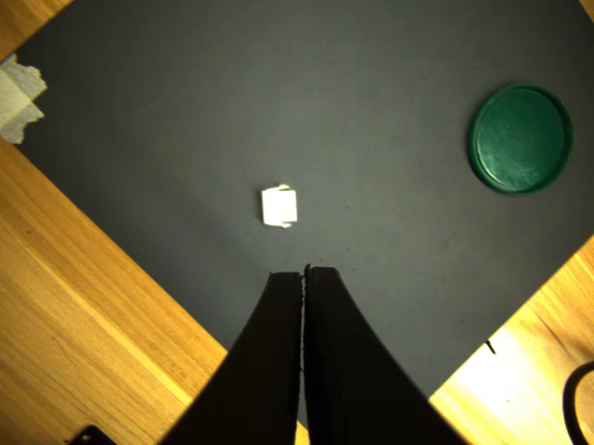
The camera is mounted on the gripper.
[request] Hey, how wide's the flat round dark-green plastic lid? Use millimetres. Roughly is fine. Digits only.
[reply] 71
[request] Judging from the image, how far is the dark grey rectangular mat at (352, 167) from the flat round dark-green plastic lid at (521, 139)? Use millimetres. Roughly is fine. Digits only.
[reply] 115
